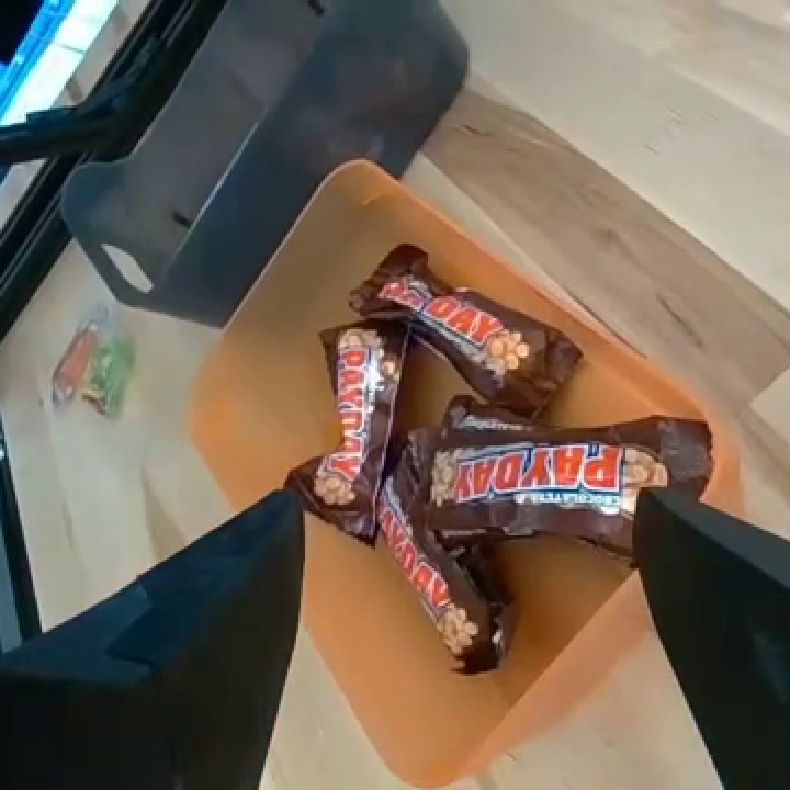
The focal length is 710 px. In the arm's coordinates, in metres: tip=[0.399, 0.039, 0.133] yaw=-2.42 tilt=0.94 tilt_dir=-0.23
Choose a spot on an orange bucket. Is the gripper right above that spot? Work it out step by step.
Orange bucket: pixel (442, 720)
Going straight down, the gripper lands at: (740, 590)
Gap right in the image: about -0.079 m
Gap up in the image: about -0.037 m
Image right, in the arm's axes = (cos(yaw), sin(yaw)) = (cos(-2.42), sin(-2.42)) = (-0.751, -0.661)
Image up, in the arm's axes = (-sin(yaw), cos(yaw)) = (0.661, -0.751)
Move = gap right * image right + gap up * image up = -0.079 * (-0.751, -0.661) + (-0.037) * (0.661, -0.751) = (0.035, 0.080) m
New position = tip + move = (0.399, 0.039) + (0.035, 0.080) = (0.434, 0.119) m
Distance to move = sqrt(0.035^2 + 0.080^2) = 0.087 m
Lined up (within 0.02 m)? 0.087 >= 0.02, so no
